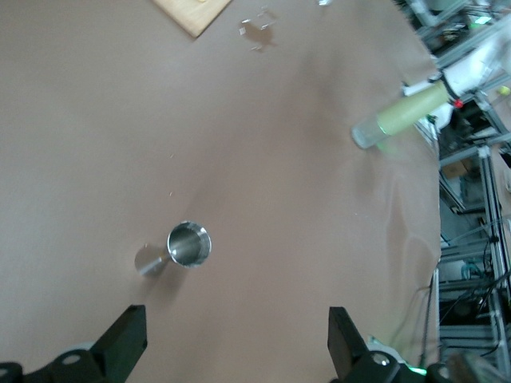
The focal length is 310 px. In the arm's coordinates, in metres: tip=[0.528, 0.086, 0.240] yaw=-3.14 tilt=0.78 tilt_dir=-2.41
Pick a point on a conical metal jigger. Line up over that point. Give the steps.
Conical metal jigger: at (194, 254)
Spot straight below the gripper: (120, 320)
Offset right in the image ≈ 0.040 m
Offset up in the image ≈ 0.062 m
Image right, in the arm's axes = (cos(yaw), sin(yaw)) = (cos(-3.14), sin(-3.14)) = (-1.000, -0.002)
Image up, in the arm's axes = (-sin(yaw), cos(yaw)) = (0.002, -1.000)
Move = offset right * image right + offset up * image up = 0.040 * (-1.000, -0.002) + 0.062 * (0.002, -1.000) = (-0.040, -0.062) m
Goal = tip + move = (0.528, 0.086) + (-0.040, -0.062) = (0.488, 0.024) m
Length of the move = sqrt((-0.040)^2 + (-0.062)^2) = 0.074 m
Lined up before moving (within 0.02 m)? 0.074 >= 0.02, so no
